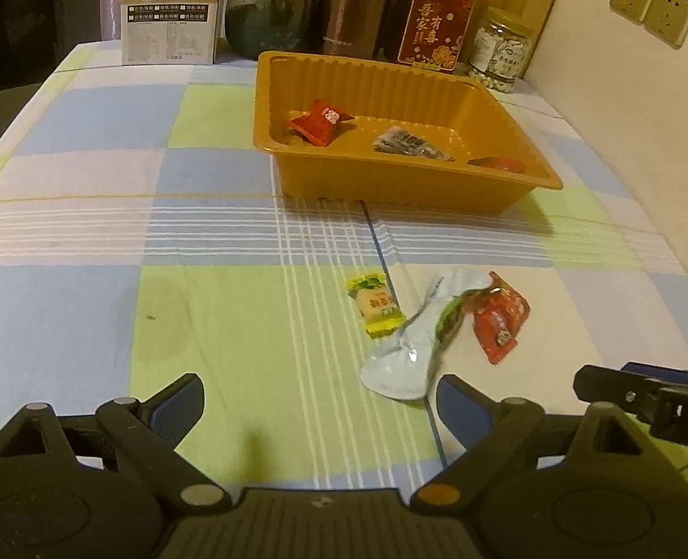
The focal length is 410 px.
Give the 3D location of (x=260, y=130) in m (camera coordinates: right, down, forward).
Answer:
(-0.059, -0.108, 0.276)

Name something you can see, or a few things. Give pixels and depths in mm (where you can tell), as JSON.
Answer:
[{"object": "small yellow candy", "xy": [375, 307], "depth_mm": 268}, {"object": "glass jar", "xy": [272, 3]}, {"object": "red tin", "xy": [434, 19], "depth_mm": 516}, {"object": "white box", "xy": [171, 0], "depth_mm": 388}, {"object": "nut jar", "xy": [500, 49], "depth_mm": 564}, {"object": "orange tray", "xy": [520, 128]}]

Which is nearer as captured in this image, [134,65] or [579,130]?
[134,65]

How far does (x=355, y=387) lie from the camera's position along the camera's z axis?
237mm

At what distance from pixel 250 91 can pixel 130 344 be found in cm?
34.6

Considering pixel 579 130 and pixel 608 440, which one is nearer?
pixel 608 440

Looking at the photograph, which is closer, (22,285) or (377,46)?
(22,285)

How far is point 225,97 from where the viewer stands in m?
0.422

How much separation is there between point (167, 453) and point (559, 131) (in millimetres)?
709

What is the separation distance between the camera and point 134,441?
7.2cm

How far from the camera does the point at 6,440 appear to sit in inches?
2.36

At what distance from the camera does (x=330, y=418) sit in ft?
0.722

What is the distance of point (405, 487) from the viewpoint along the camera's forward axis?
20.2cm

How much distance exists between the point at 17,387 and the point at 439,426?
25.9cm

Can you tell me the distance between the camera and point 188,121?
1.234ft

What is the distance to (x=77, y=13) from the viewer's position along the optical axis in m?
0.515

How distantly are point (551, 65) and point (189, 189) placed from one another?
71.9cm

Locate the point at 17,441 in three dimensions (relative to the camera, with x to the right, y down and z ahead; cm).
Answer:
(-7.2, 3.6, 6.2)
